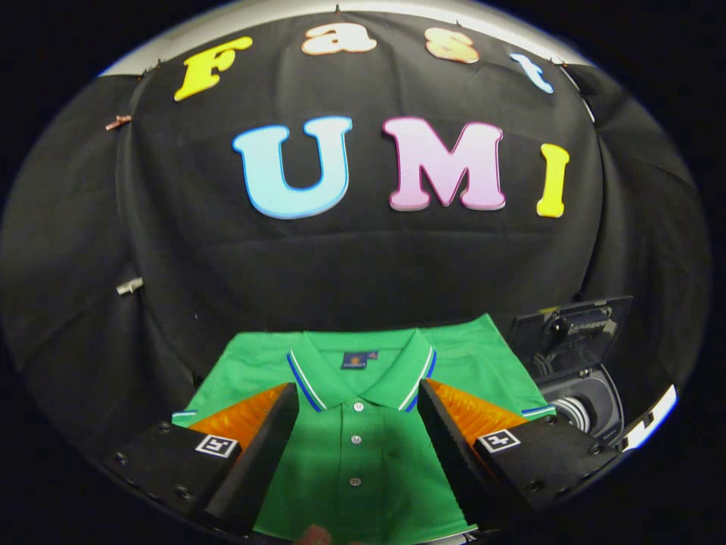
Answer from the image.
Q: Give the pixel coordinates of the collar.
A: (358, 371)
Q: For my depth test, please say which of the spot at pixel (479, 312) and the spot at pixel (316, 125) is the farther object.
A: the spot at pixel (479, 312)
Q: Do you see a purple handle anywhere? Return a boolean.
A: false
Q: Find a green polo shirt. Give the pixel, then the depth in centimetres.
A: (358, 454), 14.9 centimeters
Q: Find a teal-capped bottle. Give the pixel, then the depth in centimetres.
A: This photo doesn't show any teal-capped bottle.
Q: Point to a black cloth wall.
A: (352, 257)
